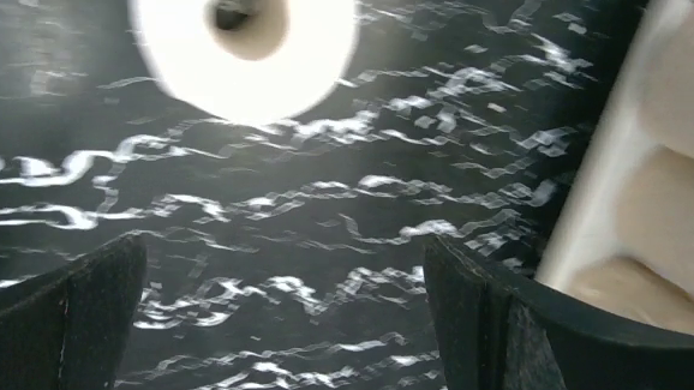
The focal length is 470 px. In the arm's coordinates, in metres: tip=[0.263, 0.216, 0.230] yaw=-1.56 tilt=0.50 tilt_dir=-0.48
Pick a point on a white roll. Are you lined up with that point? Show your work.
White roll: pixel (257, 73)
Going straight down, the gripper lands at: (215, 88)
Offset right in the picture ≈ 0.012 m
Offset up in the picture ≈ 0.031 m
Picture right, in the arm's axes = (cos(yaw), sin(yaw)) = (cos(-1.56), sin(-1.56)) = (0.011, -1.000)
Picture up, in the arm's axes = (-sin(yaw), cos(yaw)) = (1.000, 0.011)
Move = offset right · picture right + offset up · picture up = 0.012 · (0.011, -1.000) + 0.031 · (1.000, 0.011) = (0.031, -0.012) m
New position = tip + move = (0.263, 0.216) + (0.031, -0.012) = (0.294, 0.204) m
Distance to move = √(0.031² + (-0.012)²) = 0.033 m
Lined up (within 0.02 m)? 0.033 ≥ 0.02, so no
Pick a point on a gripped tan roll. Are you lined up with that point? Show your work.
Gripped tan roll: pixel (654, 204)
Going straight down, the gripper lands at: (215, 88)
Offset right in the picture ≈ 0.329 m
Offset up in the picture ≈ -0.087 m
Picture right, in the arm's axes = (cos(yaw), sin(yaw)) = (cos(-1.56), sin(-1.56)) = (0.011, -1.000)
Picture up, in the arm's axes = (-sin(yaw), cos(yaw)) = (1.000, 0.011)
Move = offset right · picture right + offset up · picture up = 0.329 · (0.011, -1.000) + (-0.087) · (1.000, 0.011) = (-0.083, -0.330) m
New position = tip + move = (0.263, 0.216) + (-0.083, -0.330) = (0.180, -0.114) m
Distance to move = √((-0.083)² + (-0.330)²) = 0.340 m
Lined up (within 0.02 m)? 0.340 ≥ 0.02, so no
